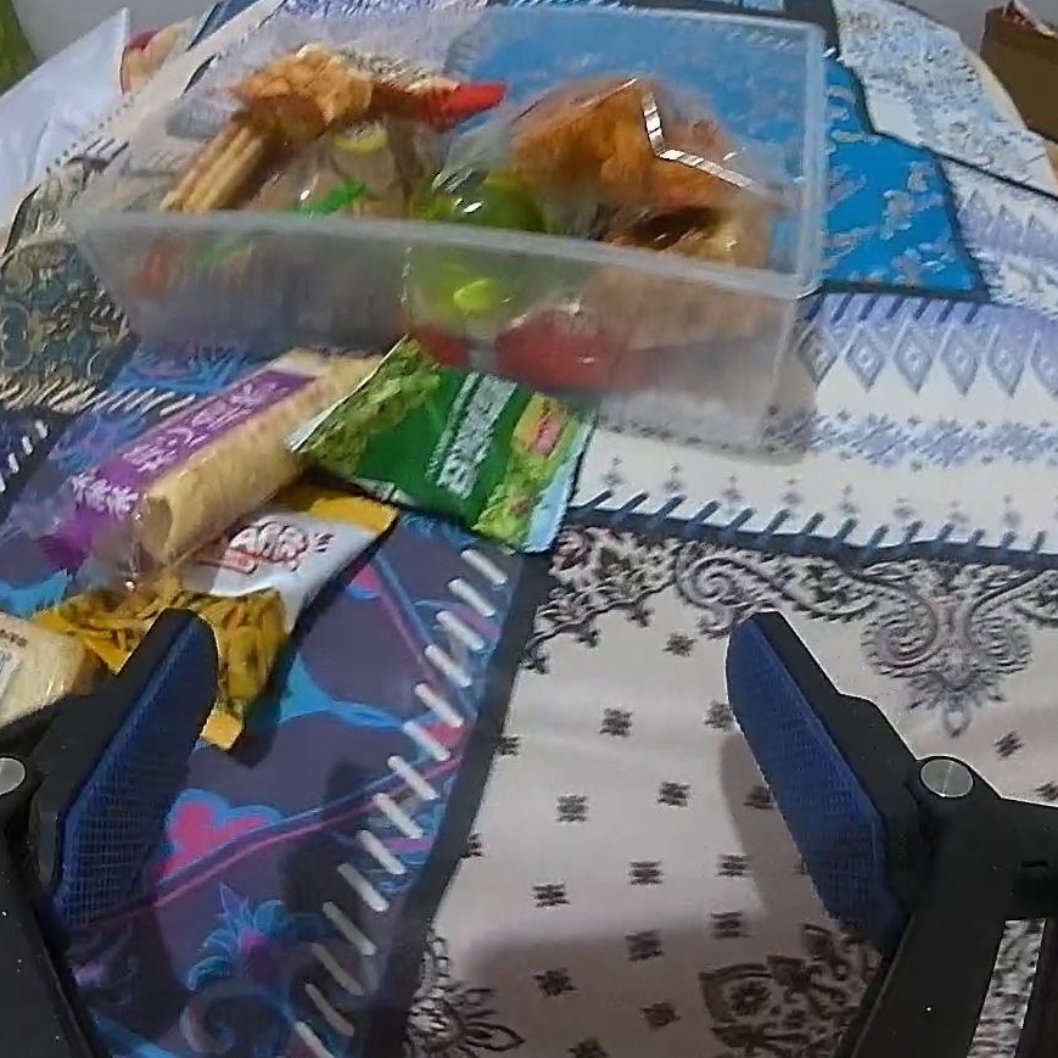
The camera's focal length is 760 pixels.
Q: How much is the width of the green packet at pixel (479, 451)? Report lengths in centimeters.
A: Best guess: 4.1 centimeters.
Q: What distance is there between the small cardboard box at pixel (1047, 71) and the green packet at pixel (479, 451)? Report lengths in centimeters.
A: 124.7 centimeters or so.
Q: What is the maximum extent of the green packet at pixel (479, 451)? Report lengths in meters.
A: Roughly 0.068 meters at its longest.
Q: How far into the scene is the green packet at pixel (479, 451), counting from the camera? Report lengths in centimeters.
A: I'd say 20.5 centimeters.
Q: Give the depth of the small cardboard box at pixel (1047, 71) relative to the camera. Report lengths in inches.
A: Approximately 32.4 inches.
